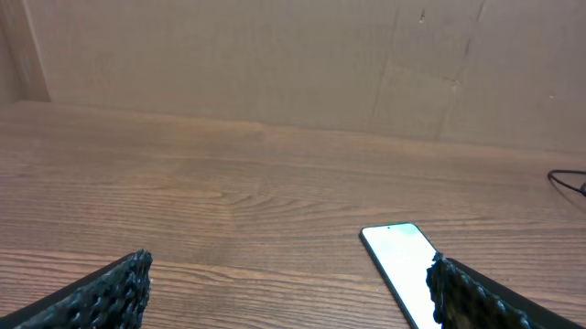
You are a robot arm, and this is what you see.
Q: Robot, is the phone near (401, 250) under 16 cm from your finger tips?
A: No.
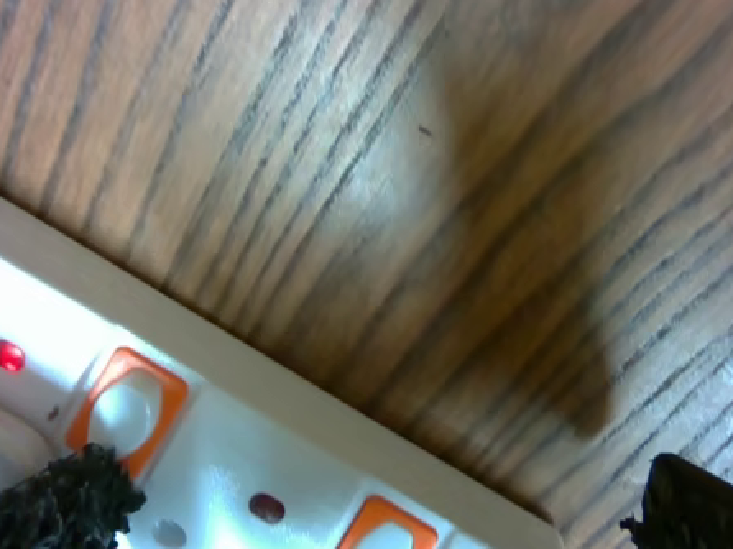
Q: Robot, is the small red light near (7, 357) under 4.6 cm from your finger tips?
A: No.
